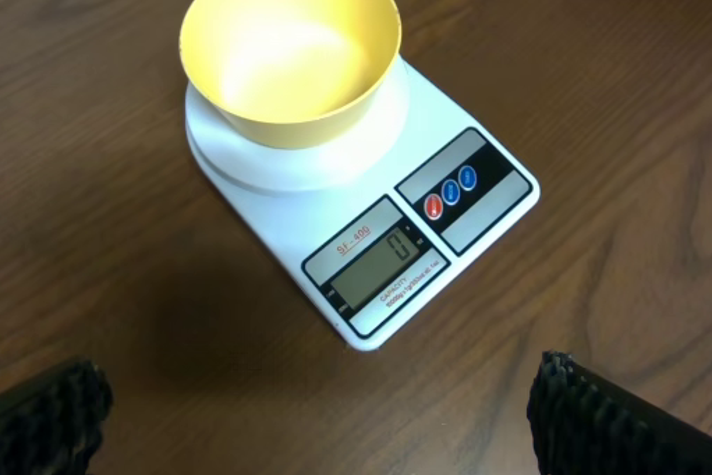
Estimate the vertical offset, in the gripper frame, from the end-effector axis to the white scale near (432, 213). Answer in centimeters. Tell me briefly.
Go 3.9 cm down.
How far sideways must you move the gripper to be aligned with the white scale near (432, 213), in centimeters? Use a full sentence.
The horizontal offset in the image from the tool tip to the white scale near (432, 213) is 6.5 cm to the right.
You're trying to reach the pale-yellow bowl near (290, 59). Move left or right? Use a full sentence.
The side of the gripper that the pale-yellow bowl near (290, 59) is on is the left.
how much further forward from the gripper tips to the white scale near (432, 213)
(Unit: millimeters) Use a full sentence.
Ignoring sideways offset, the white scale near (432, 213) is ahead of the fingertips along the approach axis by 173 mm.
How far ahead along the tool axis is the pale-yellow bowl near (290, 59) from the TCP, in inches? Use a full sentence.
Along where the gripper points, the separation between its tips and the pale-yellow bowl near (290, 59) is 9.2 in.
